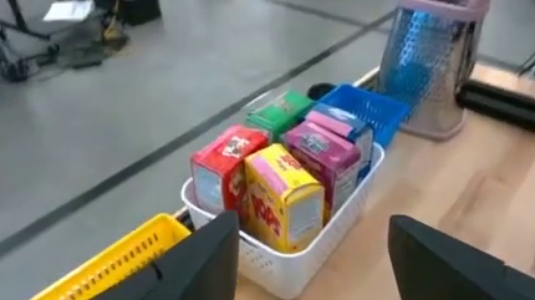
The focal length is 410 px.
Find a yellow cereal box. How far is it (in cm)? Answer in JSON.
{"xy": [284, 191], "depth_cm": 32.7}
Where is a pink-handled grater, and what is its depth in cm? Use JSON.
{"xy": [431, 49], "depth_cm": 56.1}
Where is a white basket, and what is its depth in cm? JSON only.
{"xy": [281, 271], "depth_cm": 35.7}
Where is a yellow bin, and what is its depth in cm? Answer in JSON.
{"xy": [159, 234], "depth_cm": 41.9}
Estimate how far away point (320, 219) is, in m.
0.36
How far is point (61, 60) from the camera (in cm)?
266.0
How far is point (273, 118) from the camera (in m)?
0.42
